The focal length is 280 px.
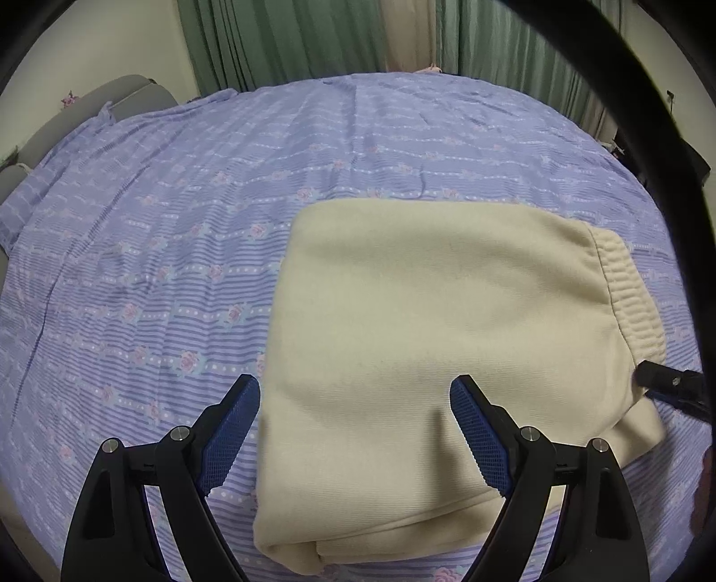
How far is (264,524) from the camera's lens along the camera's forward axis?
0.102 metres

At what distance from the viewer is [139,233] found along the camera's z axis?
0.314 meters

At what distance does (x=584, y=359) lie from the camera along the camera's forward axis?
0.132 meters

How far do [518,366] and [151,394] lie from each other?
0.291m

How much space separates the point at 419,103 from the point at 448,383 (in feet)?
2.038

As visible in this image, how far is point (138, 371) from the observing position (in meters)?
0.209

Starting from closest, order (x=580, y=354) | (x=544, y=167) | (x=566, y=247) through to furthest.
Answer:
1. (x=580, y=354)
2. (x=566, y=247)
3. (x=544, y=167)

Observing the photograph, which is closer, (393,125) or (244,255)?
(244,255)

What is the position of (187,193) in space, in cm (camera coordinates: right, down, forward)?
(-25.4, -16.8, 34.1)

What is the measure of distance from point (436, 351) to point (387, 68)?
2058 millimetres

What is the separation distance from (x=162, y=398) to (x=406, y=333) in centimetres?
21.6

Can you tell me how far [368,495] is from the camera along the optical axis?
11.0 centimetres

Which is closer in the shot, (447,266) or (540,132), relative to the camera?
(447,266)

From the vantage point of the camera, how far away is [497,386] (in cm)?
12.9

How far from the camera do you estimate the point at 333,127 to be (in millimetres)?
405

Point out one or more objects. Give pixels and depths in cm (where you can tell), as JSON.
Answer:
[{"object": "grey padded headboard", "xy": [112, 98]}, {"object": "purple flowered bedsheet", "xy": [178, 223], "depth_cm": 30.4}, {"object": "black cable", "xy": [648, 134]}]

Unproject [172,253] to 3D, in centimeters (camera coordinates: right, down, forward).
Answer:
(-22.1, -6.2, 27.9)

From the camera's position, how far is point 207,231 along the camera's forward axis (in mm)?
286
